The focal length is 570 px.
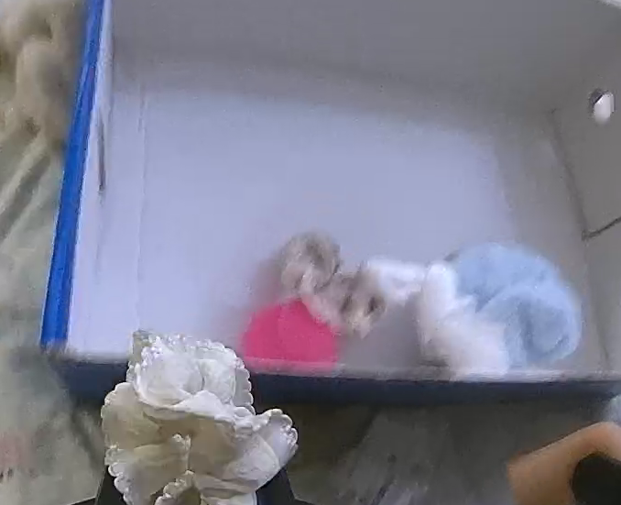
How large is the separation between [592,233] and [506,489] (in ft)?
0.64

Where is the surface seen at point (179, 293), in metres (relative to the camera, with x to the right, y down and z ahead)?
(-0.064, 0.020, 0.272)

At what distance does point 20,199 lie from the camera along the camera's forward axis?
28.7cm

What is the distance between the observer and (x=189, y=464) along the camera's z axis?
9.2cm

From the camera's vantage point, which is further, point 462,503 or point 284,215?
point 284,215

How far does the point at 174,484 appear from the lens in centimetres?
9.1

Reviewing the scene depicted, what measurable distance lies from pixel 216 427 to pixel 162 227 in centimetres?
20.5

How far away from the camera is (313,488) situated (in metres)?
0.24

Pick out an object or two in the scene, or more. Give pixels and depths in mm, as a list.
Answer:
- cream scrunchie (191, 430): 92 mm
- light blue fluffy scrunchie (521, 301): 248 mm
- beige frilly scrunchie (329, 279): 252 mm

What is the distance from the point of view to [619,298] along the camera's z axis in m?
0.34

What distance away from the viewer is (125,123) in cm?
30.4

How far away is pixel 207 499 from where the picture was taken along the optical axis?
9.2cm

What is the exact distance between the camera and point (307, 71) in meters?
0.35

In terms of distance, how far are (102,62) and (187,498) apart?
0.17m

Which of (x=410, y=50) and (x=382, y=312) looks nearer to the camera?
(x=382, y=312)

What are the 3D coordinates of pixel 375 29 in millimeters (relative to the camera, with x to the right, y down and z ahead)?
(45, -138, 333)

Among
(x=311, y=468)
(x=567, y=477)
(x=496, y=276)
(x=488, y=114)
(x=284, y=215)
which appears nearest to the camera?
(x=567, y=477)

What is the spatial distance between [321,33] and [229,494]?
0.30 metres
